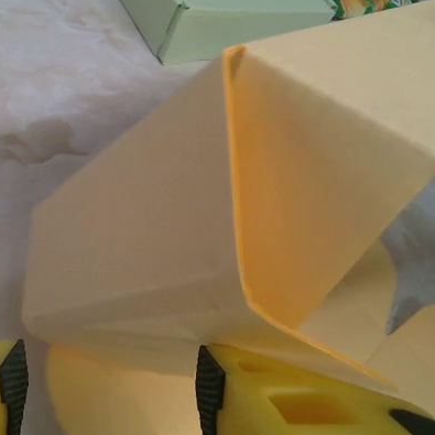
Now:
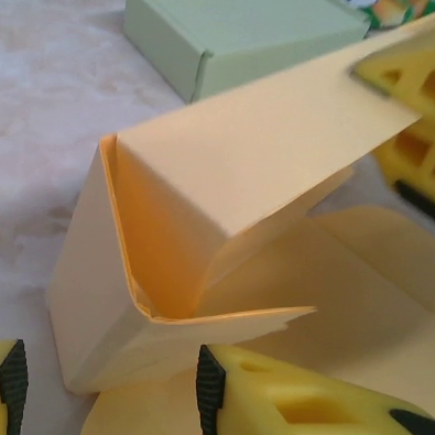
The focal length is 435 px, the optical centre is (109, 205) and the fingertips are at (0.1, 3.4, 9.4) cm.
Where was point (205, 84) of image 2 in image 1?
[175, 37]
